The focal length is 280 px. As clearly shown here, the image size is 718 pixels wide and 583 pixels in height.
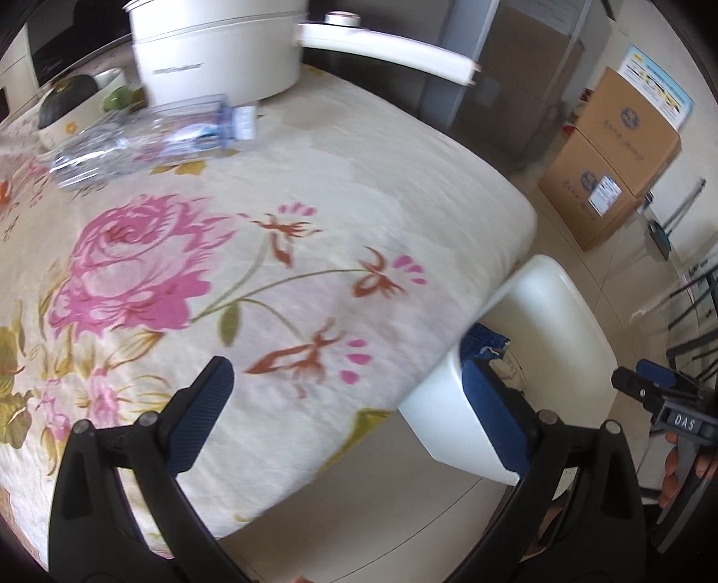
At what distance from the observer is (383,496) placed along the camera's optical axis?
344mm

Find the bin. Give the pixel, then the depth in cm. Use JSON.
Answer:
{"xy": [543, 260], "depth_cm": 27.0}

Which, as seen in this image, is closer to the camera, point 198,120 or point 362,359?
point 362,359

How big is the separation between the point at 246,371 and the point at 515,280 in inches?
10.27

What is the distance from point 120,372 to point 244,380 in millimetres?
83

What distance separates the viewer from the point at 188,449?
0.211 feet

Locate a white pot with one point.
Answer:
(216, 50)

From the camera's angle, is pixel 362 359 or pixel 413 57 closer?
pixel 362 359

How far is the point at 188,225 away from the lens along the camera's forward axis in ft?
0.564

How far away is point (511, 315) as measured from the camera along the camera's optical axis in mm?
357

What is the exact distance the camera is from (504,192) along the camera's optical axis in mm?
240

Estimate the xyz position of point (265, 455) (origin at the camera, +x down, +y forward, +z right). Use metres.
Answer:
(0.085, 0.112, -0.040)

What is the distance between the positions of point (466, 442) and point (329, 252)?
0.768ft

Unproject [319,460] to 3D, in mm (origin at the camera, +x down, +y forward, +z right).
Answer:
(88, 115, -14)

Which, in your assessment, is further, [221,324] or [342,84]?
[342,84]

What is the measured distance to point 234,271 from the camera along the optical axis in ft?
0.522

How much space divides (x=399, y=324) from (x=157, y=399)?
5.73 inches

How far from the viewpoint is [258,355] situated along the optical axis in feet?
0.449

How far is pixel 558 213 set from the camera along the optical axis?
76.7cm

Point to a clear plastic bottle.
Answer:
(148, 135)

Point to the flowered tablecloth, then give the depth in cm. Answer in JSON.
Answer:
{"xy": [314, 224], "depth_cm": 18.4}
